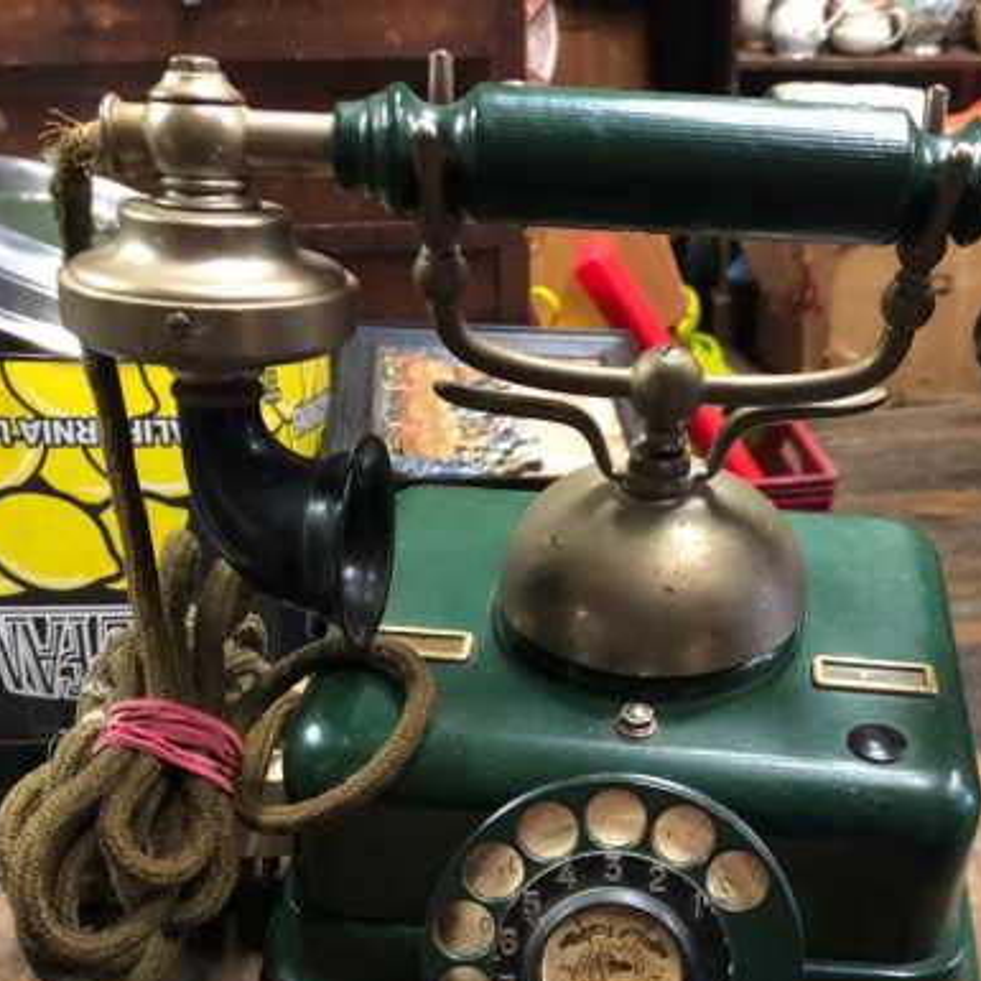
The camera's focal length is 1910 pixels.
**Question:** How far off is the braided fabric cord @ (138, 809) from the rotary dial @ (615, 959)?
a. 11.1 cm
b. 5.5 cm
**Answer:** a

